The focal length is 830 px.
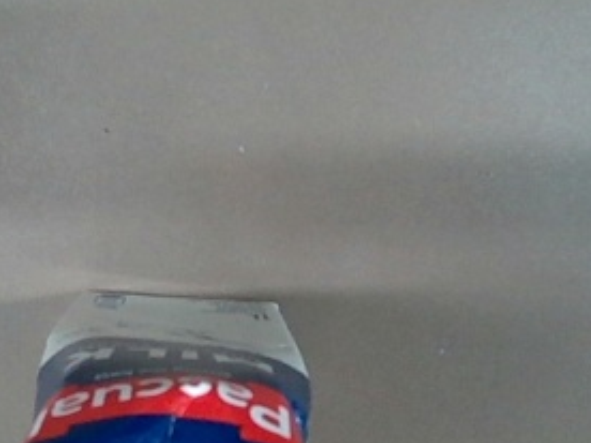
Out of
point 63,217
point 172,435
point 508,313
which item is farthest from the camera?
point 508,313

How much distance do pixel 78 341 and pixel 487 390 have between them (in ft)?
0.63

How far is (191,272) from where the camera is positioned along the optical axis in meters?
0.31

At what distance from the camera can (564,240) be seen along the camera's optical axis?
329 mm

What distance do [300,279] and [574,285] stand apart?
10.7cm

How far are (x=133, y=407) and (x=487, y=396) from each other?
219 millimetres

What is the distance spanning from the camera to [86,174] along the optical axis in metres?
0.30

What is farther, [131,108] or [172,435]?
[131,108]

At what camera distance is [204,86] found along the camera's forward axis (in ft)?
1.00

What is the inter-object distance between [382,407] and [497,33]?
0.15m

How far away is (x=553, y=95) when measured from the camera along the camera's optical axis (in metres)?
0.32

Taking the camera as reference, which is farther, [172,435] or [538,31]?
[538,31]

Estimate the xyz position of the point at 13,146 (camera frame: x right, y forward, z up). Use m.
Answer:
(-0.103, 0.298, 0.027)

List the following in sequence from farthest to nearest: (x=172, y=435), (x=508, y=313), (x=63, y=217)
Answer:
(x=508, y=313) → (x=63, y=217) → (x=172, y=435)

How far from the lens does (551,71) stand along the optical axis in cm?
32.2

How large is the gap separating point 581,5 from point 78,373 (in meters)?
0.24

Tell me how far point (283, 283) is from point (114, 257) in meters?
0.06

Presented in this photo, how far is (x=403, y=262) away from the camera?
0.32m

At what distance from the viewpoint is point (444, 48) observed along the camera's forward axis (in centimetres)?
31.6

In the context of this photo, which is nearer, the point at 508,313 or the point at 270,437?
the point at 270,437

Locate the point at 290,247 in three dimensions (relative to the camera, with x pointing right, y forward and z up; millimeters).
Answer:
(-2, 315, -10)

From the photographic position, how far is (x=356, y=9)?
310 mm

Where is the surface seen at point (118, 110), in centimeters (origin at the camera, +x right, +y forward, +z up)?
(-6.4, 30.2, 4.0)
